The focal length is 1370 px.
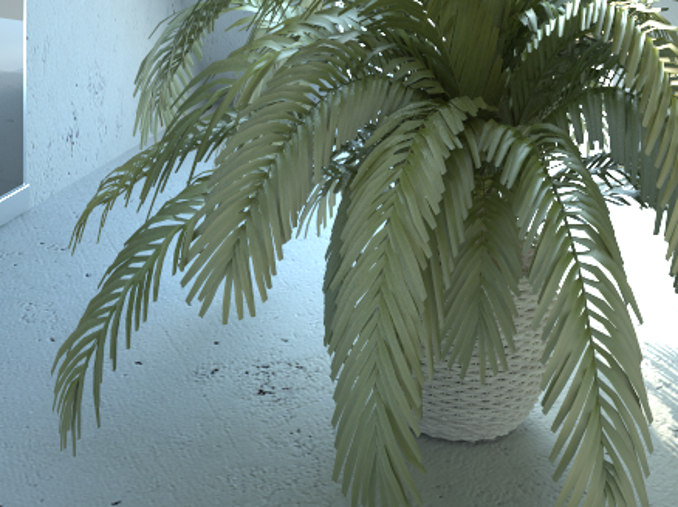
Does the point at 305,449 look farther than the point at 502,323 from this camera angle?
Yes

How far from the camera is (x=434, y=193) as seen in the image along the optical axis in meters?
1.62

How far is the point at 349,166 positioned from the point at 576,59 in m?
0.34

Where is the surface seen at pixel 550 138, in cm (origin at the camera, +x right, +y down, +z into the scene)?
(27, -15, 173)

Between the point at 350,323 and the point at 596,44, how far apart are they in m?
0.49

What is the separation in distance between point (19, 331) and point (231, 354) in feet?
1.18

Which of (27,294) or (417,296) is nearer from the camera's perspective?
(417,296)

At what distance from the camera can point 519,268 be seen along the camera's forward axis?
69.1 inches

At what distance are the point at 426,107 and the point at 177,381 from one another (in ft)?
2.08

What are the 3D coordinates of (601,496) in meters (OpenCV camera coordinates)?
(0.29, 0.27, 1.54)

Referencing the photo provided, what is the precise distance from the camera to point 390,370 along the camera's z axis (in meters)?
1.60

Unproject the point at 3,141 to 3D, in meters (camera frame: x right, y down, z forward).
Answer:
(-0.66, -0.22, 2.70)

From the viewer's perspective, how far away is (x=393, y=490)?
1.64 metres

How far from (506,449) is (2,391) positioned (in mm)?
762

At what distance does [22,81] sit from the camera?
8.93 feet

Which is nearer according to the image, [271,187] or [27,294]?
[271,187]

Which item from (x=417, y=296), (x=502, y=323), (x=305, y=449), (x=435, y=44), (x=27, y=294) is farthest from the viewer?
(x=27, y=294)

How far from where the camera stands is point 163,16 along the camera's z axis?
3.33 metres

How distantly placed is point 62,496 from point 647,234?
158cm

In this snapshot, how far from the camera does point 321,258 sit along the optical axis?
270 centimetres

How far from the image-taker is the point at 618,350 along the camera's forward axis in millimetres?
1569

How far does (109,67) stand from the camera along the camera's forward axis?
10.1 ft

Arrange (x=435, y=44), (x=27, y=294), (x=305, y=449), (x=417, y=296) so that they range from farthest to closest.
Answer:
(x=27, y=294)
(x=305, y=449)
(x=435, y=44)
(x=417, y=296)
